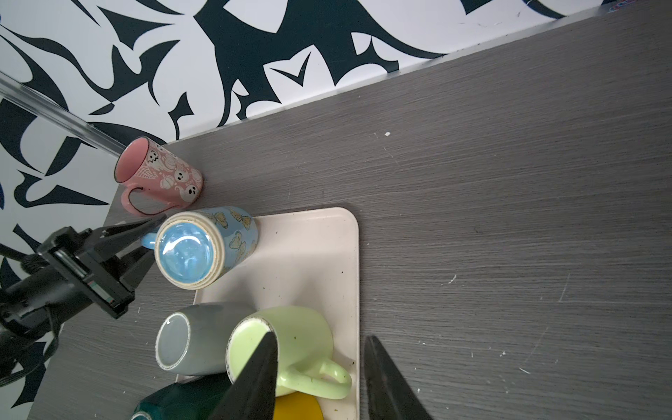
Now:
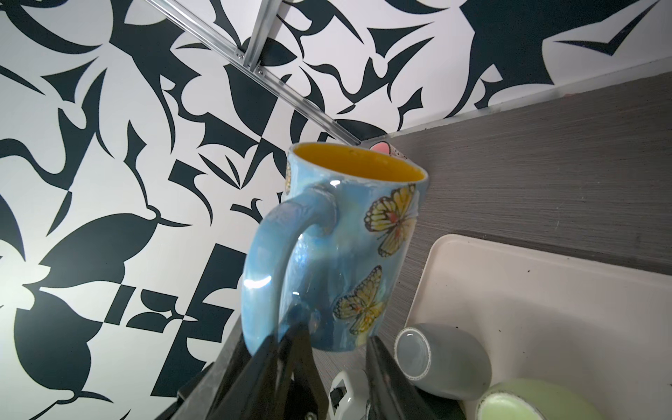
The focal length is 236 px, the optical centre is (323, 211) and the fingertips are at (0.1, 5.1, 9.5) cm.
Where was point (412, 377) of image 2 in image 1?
[171, 365]
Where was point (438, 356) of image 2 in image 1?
[198, 326]
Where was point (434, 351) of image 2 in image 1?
[195, 324]
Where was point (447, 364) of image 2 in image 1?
[211, 331]
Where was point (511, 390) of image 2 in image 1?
[254, 315]
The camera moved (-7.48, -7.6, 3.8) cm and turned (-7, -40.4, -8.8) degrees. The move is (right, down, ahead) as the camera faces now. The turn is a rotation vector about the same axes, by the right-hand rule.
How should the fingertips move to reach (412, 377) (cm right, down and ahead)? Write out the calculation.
In image 1: (171, 365)
Lens distortion: small
With the camera's turn undone = (171, 365) rotated by (7, 40.4, 8.8) degrees = (342, 297)
Shift in y = 297 - 377 = -80 px
Pixels from centre = 297 - 211 = 86 px
Depth = (focal length * move down - pixels from centre * move ahead) / shift = (236 * (-7.6) - 86 * 3.8) / (-80) = (-1793.6 - 326.8) / (-80) = -2120.4 / (-80) = 26.5 cm
Right of the camera ~ 10.0 cm
Down from the camera ~ 17.4 cm
From the fingertips = (right, down, depth) - fingertips = (10.0, 17.4, 26.5) - (0.1, 5.1, 9.5) = (9.9, 12.3, 17.0) cm
Would the fingertips close on that exact spot? no
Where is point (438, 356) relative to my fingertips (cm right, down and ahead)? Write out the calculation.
In image 1: (198, 326)
Lens distortion: small
With the camera's turn undone = (198, 326) rotated by (7, 40.4, 8.8) degrees = (365, 276)
Shift in y = 276 - 356 = -80 px
Pixels from centre = 276 - 211 = 65 px
Depth = (focal length * move down - pixels from centre * move ahead) / shift = (236 * (-7.6) - 65 * 3.8) / (-80) = (-1793.6 - 247) / (-80) = -2040.6 / (-80) = 25.5 cm
Right of the camera ~ 12.4 cm
Down from the camera ~ 14.6 cm
From the fingertips = (right, down, depth) - fingertips = (12.4, 14.6, 25.5) - (0.1, 5.1, 9.5) = (12.3, 9.5, 16.0) cm
Would the fingertips close on that exact spot? no
